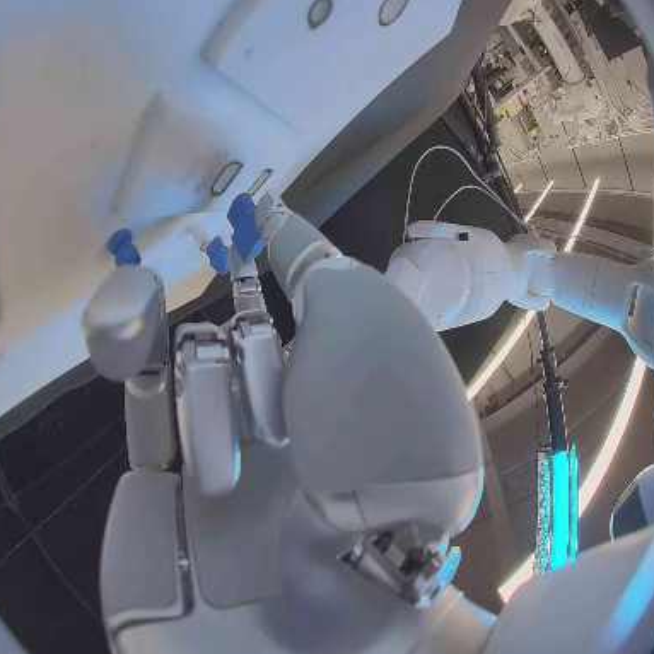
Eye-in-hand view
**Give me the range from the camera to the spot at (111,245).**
3.1 in

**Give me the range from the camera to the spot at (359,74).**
4.3 in

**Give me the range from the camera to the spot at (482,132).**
18.6 in

